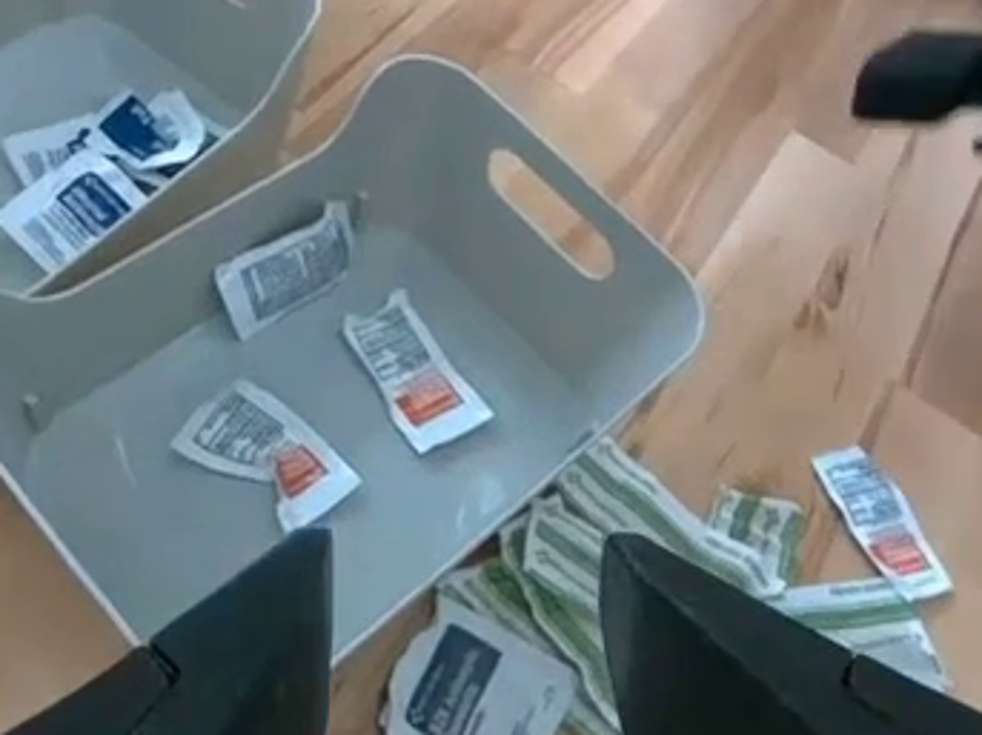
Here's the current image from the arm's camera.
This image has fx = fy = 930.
(1) The distance from the gripper fingertips to the orange-red label near 428,398 is what? [m]
Solution: 0.228
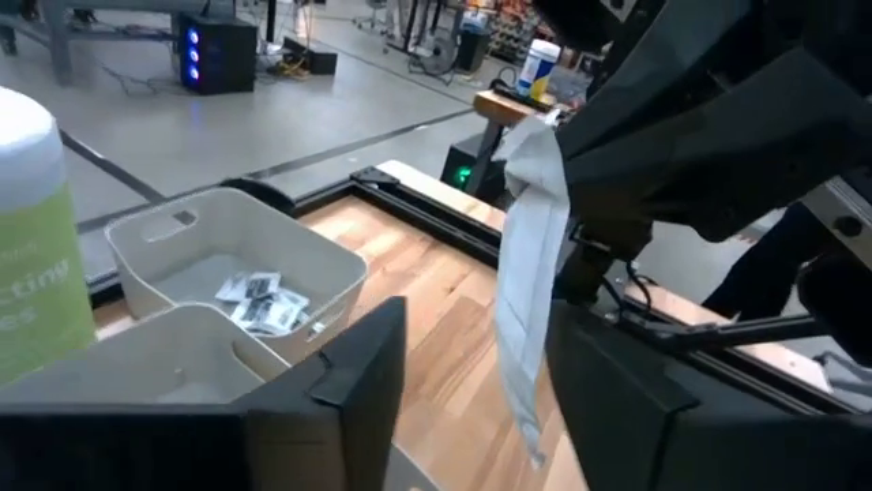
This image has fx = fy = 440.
(2) The distance from the gripper fingertips to the pale green wipes canister near 47,319 is what? [m]
Solution: 0.267
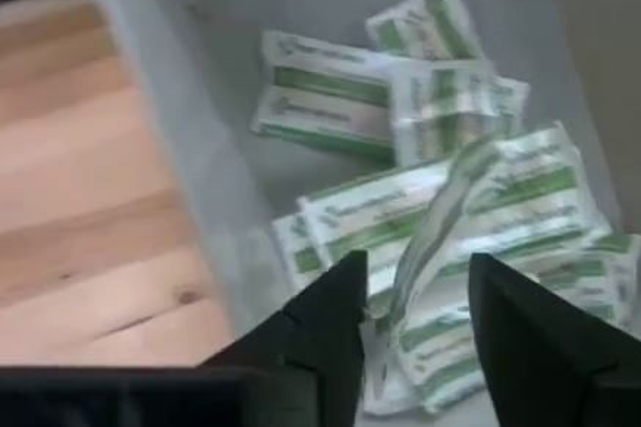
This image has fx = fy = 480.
(3) The distance from the gripper fingertips to the narrow green-striped strip near 343,87 is what? [m]
Solution: 0.078
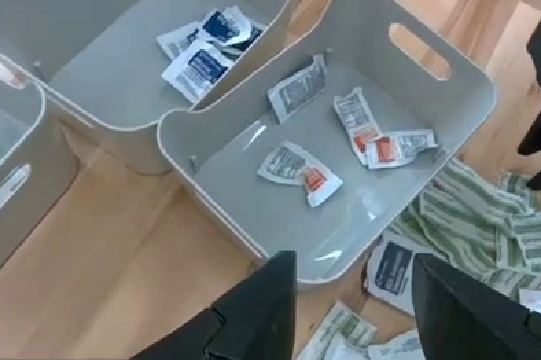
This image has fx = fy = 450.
(4) The distance from the gripper fingertips to the packet near 291,168 is what? [m]
Solution: 0.232
